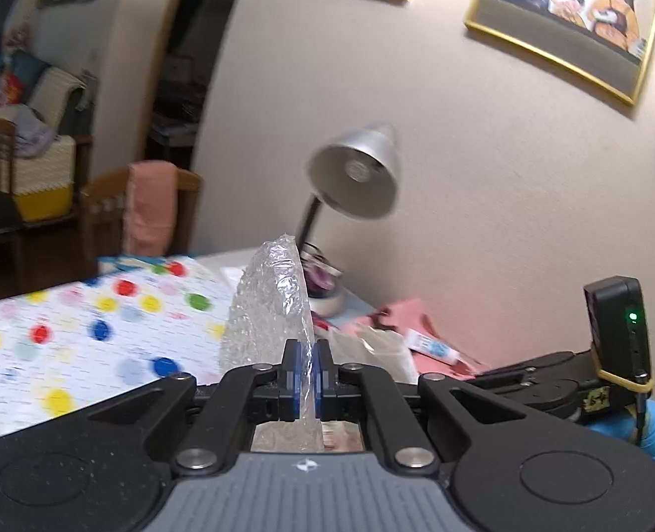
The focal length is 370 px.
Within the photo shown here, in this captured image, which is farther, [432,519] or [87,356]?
[87,356]

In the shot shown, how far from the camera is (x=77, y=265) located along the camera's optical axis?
1536mm

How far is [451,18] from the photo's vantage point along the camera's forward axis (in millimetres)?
626

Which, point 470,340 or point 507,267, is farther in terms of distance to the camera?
point 470,340

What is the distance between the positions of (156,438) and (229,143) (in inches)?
43.69

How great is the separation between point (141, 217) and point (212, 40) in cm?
291.4

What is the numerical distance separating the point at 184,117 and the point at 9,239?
7.825ft

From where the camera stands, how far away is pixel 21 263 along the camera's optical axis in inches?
45.16

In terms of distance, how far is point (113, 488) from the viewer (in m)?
0.044

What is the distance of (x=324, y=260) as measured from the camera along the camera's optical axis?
94.0 cm

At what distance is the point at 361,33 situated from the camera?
74.6 centimetres

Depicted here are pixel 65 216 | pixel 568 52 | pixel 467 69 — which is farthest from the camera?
pixel 65 216

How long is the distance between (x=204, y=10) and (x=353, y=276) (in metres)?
3.477

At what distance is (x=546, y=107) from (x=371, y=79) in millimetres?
393

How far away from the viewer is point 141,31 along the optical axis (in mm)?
1500

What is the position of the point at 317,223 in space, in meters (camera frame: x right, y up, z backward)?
(-0.025, 0.107, -0.947)

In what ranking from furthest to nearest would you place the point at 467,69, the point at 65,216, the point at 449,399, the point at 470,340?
the point at 65,216 > the point at 470,340 > the point at 467,69 > the point at 449,399

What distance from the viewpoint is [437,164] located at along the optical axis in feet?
2.427

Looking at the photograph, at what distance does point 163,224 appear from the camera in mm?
1105

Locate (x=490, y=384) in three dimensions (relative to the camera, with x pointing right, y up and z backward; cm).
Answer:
(12.3, -8.9, -25.2)

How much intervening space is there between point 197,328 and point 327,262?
0.432 meters

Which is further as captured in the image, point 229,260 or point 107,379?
point 229,260

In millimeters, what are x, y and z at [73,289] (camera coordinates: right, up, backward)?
(-449, -44, -550)
